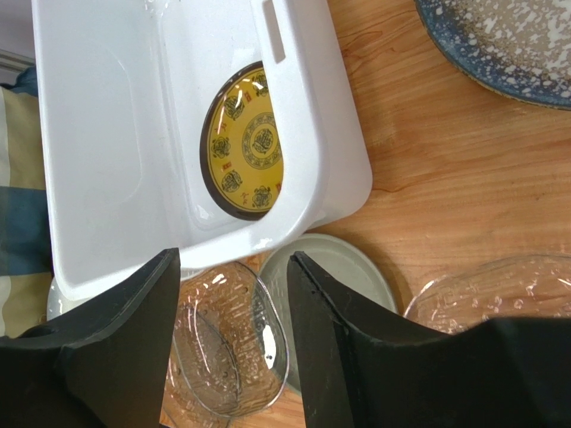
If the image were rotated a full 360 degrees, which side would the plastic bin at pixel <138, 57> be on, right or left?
left
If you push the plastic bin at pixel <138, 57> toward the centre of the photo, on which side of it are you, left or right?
left
